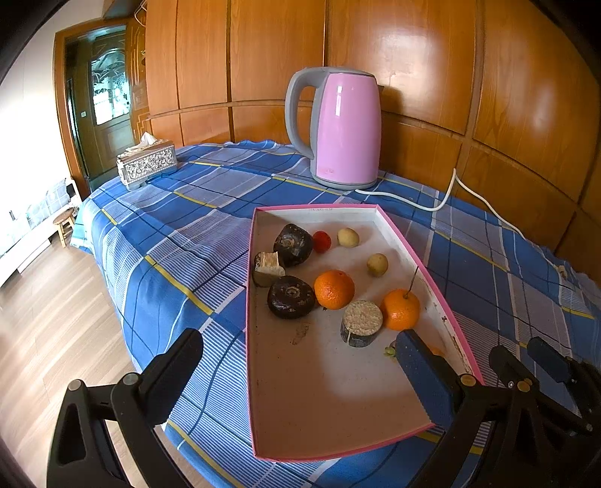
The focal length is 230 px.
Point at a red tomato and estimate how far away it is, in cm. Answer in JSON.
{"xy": [322, 241], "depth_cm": 27.9}
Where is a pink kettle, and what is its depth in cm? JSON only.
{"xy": [343, 128], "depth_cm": 36.0}
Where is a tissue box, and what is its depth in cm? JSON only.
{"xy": [146, 163], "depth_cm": 48.2}
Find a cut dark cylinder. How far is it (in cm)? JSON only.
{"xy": [361, 323], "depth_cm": 18.4}
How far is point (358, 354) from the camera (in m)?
0.188
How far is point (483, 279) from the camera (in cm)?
26.7
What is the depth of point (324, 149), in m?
0.399
